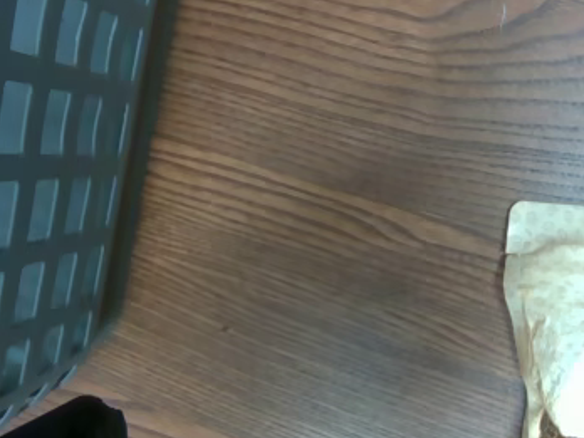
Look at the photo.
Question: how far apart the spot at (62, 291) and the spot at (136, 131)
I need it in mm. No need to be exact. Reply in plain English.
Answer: Best guess: 93 millimeters.

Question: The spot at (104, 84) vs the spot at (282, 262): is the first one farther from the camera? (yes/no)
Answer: No.

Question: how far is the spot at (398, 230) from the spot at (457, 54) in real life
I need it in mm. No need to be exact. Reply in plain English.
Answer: The distance is about 96 millimeters.

